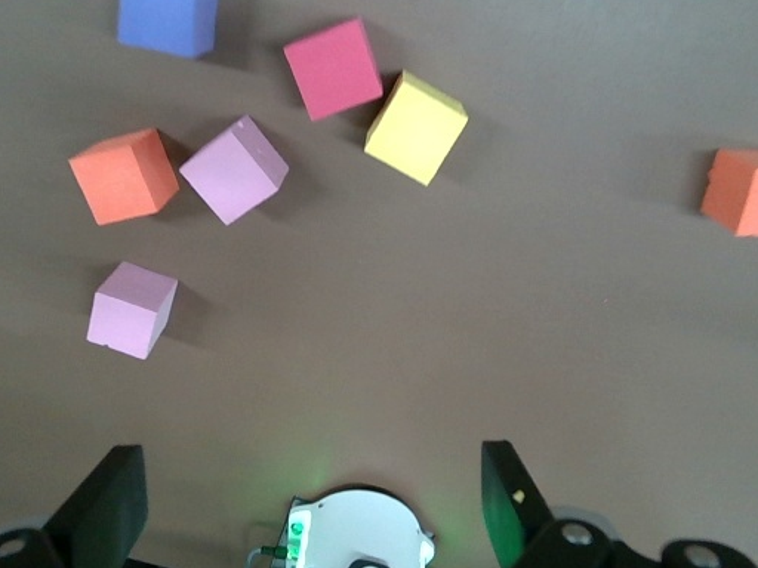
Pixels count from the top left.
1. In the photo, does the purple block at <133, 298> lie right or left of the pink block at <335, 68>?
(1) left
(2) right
(1)
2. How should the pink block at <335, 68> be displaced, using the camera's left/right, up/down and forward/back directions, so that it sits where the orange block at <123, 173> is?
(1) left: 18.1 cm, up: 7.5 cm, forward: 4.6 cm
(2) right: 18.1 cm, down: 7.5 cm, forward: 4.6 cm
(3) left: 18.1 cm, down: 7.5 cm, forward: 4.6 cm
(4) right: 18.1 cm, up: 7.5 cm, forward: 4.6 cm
(3)
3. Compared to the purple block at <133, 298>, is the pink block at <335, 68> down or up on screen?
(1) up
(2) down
(1)
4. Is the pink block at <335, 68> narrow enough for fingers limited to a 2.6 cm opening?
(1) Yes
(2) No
(2)
